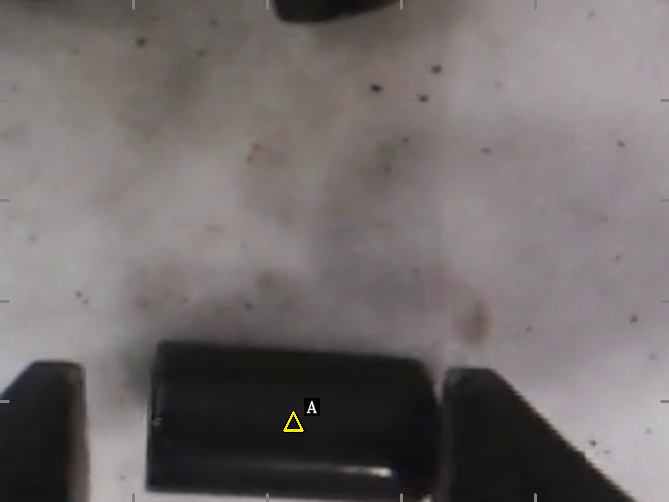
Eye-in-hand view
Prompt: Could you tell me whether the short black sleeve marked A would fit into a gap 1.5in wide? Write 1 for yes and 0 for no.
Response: 1

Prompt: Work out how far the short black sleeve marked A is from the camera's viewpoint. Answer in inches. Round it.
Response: 5

